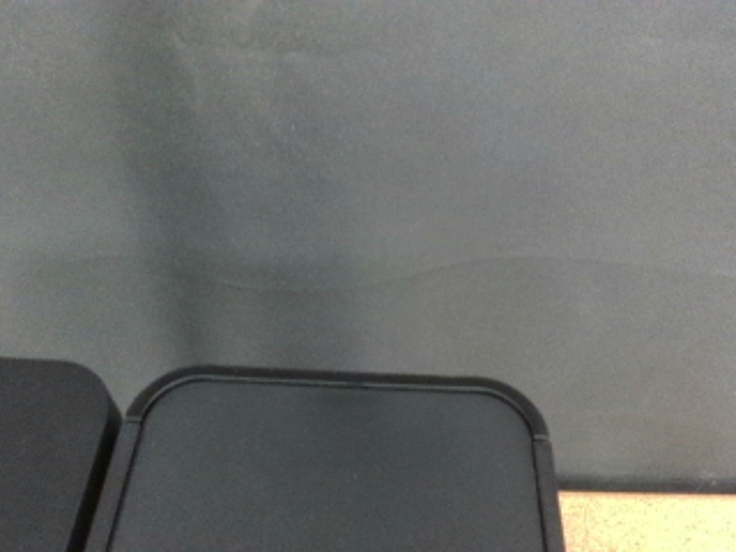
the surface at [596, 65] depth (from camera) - 12.1 inches
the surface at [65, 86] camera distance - 11.9 inches
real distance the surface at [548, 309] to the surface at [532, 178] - 3.7 inches
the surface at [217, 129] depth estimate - 12.1 inches
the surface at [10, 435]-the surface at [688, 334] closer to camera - the surface at [10, 435]
